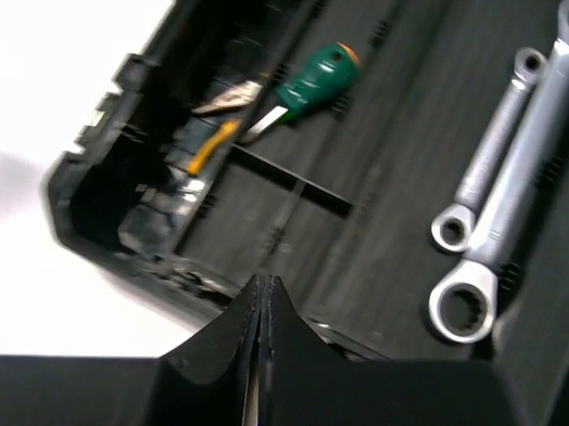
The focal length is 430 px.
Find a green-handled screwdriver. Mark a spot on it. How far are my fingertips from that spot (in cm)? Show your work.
Where the fingertips would meet: at (265, 286), depth ≈ 14.9 cm
Green-handled screwdriver: at (330, 71), depth ≈ 29.5 cm
Ahead = object depth − fingertip depth = 29.5 − 14.9 = 14.6 cm
Right of the fingertips ≈ 3.9 cm
Down from the fingertips ≈ -13.4 cm
Straight-line distance = √(ahead² + right² + down²) = √(14.6² + 3.9² + (-13.4)²) = 20.2 cm
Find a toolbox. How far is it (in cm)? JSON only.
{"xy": [325, 205], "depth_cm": 30.3}
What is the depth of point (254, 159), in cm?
29.5
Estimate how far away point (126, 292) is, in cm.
43.2
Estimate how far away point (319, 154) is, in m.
0.310
